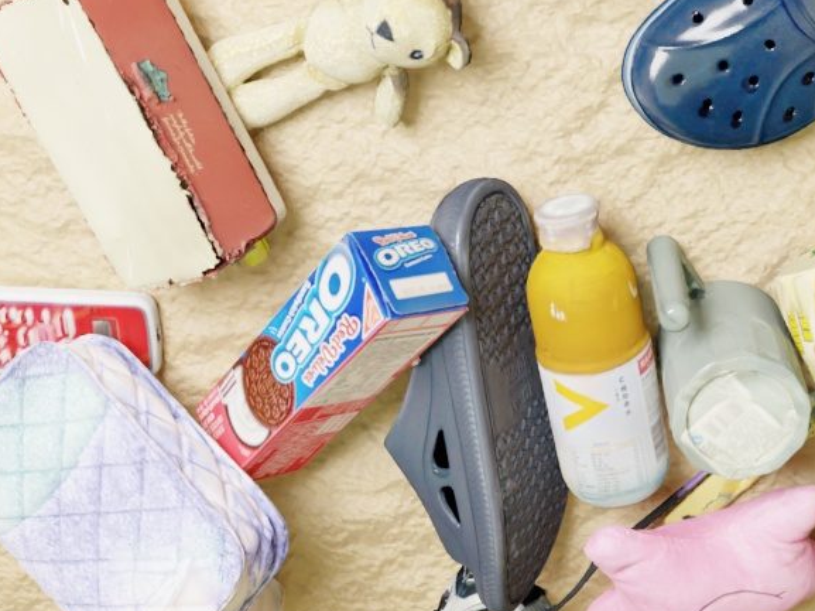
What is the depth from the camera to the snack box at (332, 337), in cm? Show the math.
Edge pixels: (222, 447), (441, 240)
Real span across the line of sight ~ 16.9 cm
Span in pixels = sqrt((441 - 222)**2 + (447 - 240)**2) = 301 px
Focal length ~ 1300 px
Depth = focal length * real span / span in pixels = 1300 * 16.9 / 301 = 73.0 cm
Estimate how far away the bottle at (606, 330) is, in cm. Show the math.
Edge pixels: (563, 195), (626, 505)
Real span across the line of sight ~ 18.5 cm
Span in pixels = sqrt((626 - 563)**2 + (505 - 195)**2) = 316 px
Depth = focal length * real span / span in pixels = 1300 * 18.5 / 316 = 76.1 cm
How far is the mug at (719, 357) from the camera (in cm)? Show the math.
Edge pixels: (676, 240), (713, 474)
Real span across the line of sight ~ 13.8 cm
Span in pixels = sqrt((713 - 676)**2 + (474 - 240)**2) = 237 px
Depth = focal length * real span / span in pixels = 1300 * 13.8 / 237 = 75.7 cm
